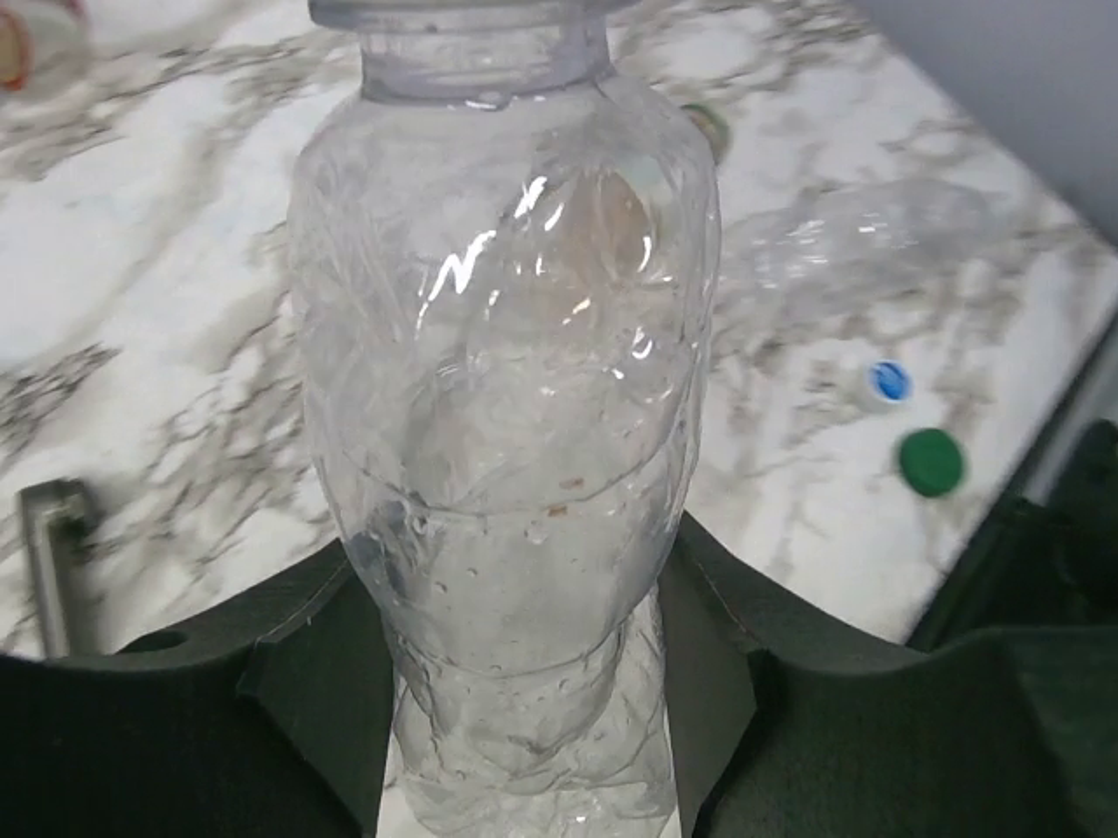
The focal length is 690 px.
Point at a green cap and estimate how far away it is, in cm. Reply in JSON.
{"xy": [930, 454], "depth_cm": 40.0}
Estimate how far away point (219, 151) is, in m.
0.361
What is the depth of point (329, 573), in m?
0.101
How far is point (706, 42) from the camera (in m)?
0.481
